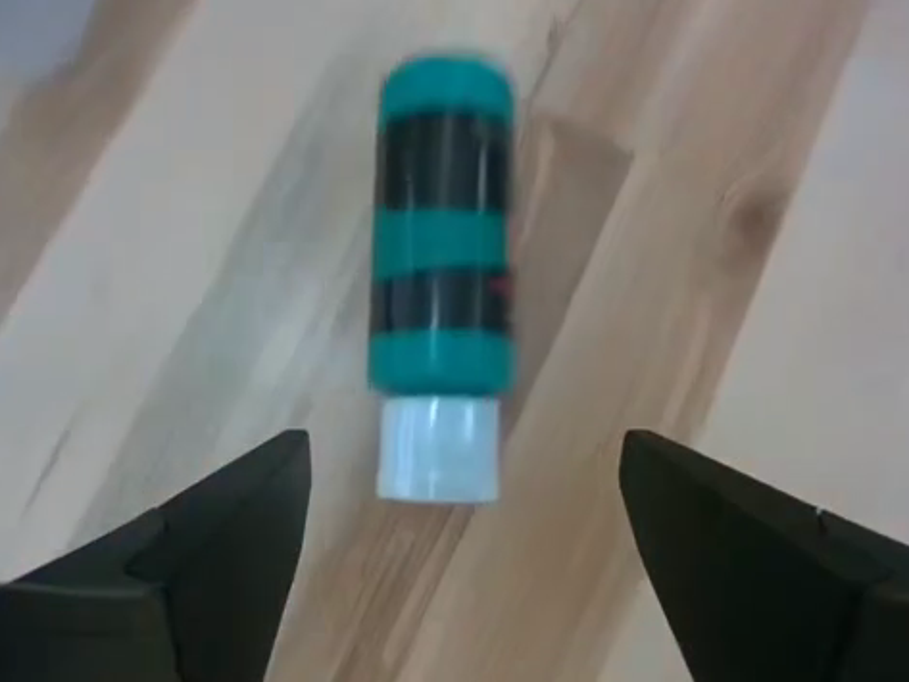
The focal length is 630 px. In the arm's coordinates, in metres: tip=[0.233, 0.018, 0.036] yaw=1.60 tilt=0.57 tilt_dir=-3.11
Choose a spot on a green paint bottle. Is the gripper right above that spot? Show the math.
Green paint bottle: pixel (442, 323)
Going straight down, the gripper lands at: (470, 461)
Gap right in the picture ~ -0.006 m
Gap up in the picture ~ 0.028 m
Picture right, in the arm's axes = (cos(yaw), sin(yaw)) = (cos(1.60), sin(1.60)) = (-0.029, 1.000)
Picture up, in the arm's axes = (-sin(yaw), cos(yaw)) = (-1.000, -0.029)
Move = gap right * picture right + gap up * picture up = -0.006 * (-0.029, 1.000) + 0.028 * (-1.000, -0.029) = (-0.028, -0.007) m
New position = tip + move = (0.233, 0.018) + (-0.028, -0.007) = (0.205, 0.011) m
Distance to move = sqrt((-0.028)**2 + (-0.007)**2) = 0.029 m
Lined up (within 0.02 m)? 0.029 >= 0.02, so no
